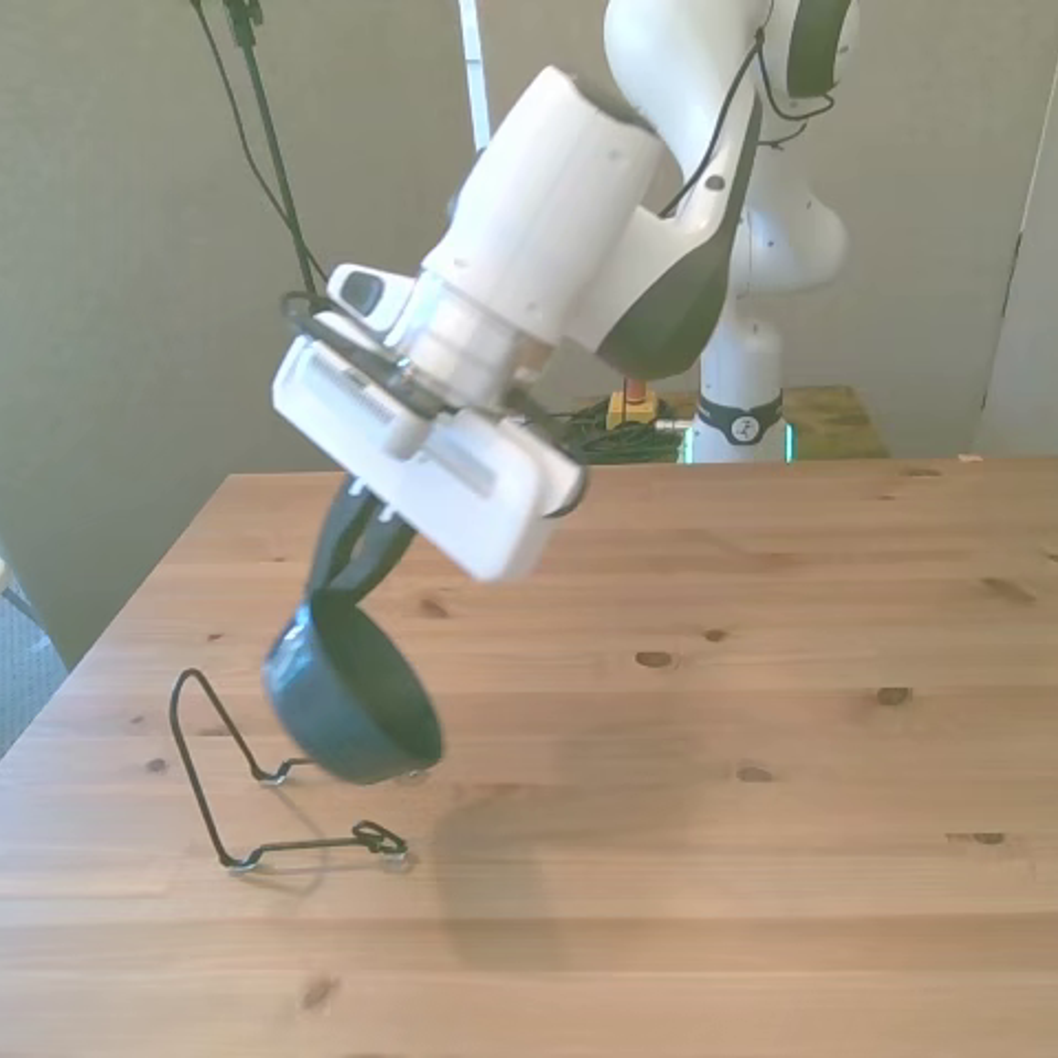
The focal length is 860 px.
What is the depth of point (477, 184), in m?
0.440
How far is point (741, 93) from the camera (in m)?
0.608
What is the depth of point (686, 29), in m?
0.595
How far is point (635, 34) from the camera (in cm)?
60.9
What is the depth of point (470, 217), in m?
0.441
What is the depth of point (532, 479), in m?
0.453
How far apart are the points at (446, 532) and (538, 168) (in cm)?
19.4
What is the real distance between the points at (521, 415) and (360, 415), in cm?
10.3
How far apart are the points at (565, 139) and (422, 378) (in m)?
0.139
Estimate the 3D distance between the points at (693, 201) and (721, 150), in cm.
4.6
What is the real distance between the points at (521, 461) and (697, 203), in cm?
24.5
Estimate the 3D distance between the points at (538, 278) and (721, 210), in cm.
19.4
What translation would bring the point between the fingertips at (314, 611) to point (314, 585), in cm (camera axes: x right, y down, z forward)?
0.5, -1.8, -1.4
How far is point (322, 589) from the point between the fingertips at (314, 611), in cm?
2.6
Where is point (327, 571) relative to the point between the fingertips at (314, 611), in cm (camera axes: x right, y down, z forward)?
1.5, -2.6, -1.9
